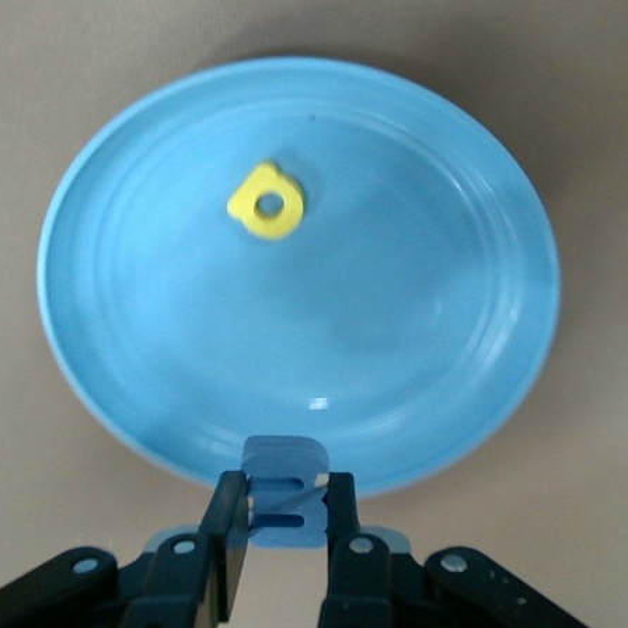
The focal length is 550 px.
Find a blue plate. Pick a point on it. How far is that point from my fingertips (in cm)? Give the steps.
Where the fingertips would meet: at (285, 503), depth ~ 16.4 cm
Blue plate: at (381, 332), depth ~ 23.0 cm
Forward = object depth - fingertip depth = 23.0 - 16.4 = 6.6 cm
Right of the fingertips ~ 3.7 cm
Down from the fingertips ~ -4.7 cm
Total distance = sqrt(forward**2 + right**2 + down**2) = sqrt(6.6**2 + 3.7**2 + (-4.7)**2) = 8.9 cm
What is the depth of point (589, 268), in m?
0.23
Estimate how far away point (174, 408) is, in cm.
24.2
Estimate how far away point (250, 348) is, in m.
0.23
